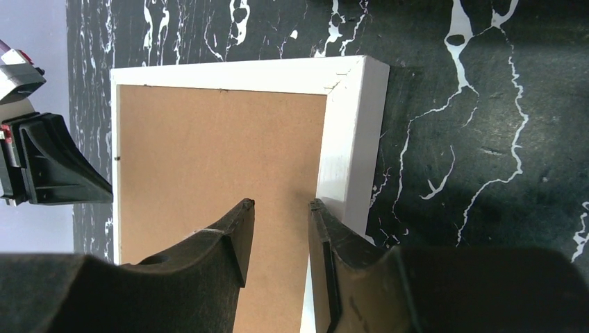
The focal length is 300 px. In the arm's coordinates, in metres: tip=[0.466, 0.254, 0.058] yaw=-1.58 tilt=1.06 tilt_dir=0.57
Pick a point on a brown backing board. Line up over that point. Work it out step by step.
Brown backing board: at (219, 146)
Going straight down, the gripper lands at: (329, 196)
Error right in the image ~ -0.085 m
Error up in the image ~ 0.031 m
Image right, in the arm's axes = (cos(yaw), sin(yaw)) = (cos(-1.58), sin(-1.58)) = (-0.009, -1.000)
Image up, in the arm's axes = (-sin(yaw), cos(yaw)) = (1.000, -0.009)
Move = error right * image right + error up * image up = -0.085 * (-0.009, -1.000) + 0.031 * (1.000, -0.009) = (0.032, 0.085) m
New position = tip + move = (0.466, 0.254) + (0.032, 0.085) = (0.498, 0.339) m
Distance to move = sqrt(0.032**2 + 0.085**2) = 0.091 m
Already lined up (within 0.02 m)? 0.091 >= 0.02, so no
